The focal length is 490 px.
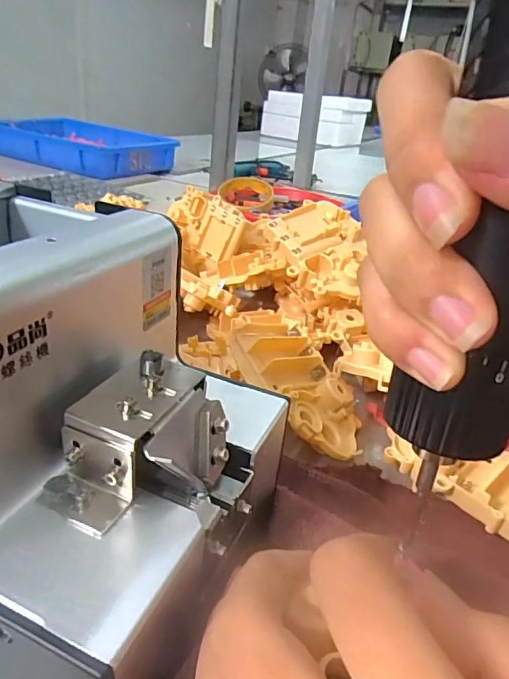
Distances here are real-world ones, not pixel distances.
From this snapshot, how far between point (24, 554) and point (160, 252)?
0.357 ft

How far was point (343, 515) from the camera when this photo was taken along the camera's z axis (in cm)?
24.0

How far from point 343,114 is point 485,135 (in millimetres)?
2247

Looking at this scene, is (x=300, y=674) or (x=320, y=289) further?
(x=320, y=289)

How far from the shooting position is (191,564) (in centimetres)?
13.5

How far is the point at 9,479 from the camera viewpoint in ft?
0.470

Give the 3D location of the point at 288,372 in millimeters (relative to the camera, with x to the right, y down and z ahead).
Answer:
(22, 21, 324)

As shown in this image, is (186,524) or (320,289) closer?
(186,524)

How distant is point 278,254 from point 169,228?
21.5 centimetres

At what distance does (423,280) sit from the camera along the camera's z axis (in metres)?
0.108

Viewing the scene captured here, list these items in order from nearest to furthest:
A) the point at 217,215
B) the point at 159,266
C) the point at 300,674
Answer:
the point at 300,674
the point at 159,266
the point at 217,215

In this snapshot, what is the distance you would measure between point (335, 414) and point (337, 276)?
12.3 centimetres

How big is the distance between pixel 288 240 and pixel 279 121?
6.671ft

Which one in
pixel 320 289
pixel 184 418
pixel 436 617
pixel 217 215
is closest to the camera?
pixel 436 617

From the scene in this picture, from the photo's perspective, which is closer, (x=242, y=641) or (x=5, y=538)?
(x=242, y=641)

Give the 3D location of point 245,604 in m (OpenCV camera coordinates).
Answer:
(-0.002, 0.061, 0.112)

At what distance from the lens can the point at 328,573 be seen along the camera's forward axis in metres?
0.109

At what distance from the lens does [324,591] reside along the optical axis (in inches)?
4.22

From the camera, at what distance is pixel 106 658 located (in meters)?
0.107

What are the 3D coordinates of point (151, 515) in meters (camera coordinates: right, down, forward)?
(-0.030, 0.052, 0.144)

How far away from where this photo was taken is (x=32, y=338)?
0.133m

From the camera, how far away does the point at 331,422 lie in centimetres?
30.1

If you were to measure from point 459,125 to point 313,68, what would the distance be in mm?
1231
